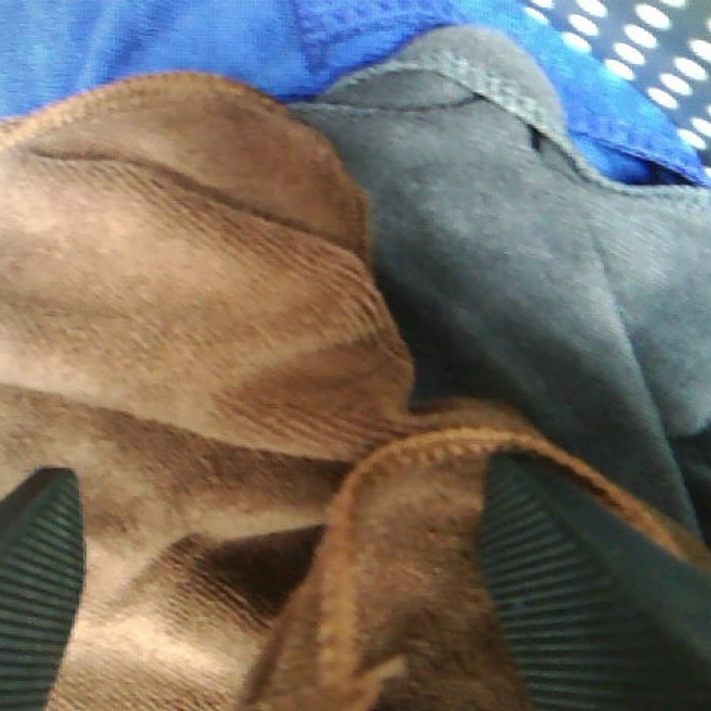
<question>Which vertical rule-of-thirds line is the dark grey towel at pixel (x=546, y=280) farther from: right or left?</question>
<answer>left</answer>
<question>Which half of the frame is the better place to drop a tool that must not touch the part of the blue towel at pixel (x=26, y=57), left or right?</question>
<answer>right</answer>
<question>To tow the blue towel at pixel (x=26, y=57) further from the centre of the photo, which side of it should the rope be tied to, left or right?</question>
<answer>left</answer>
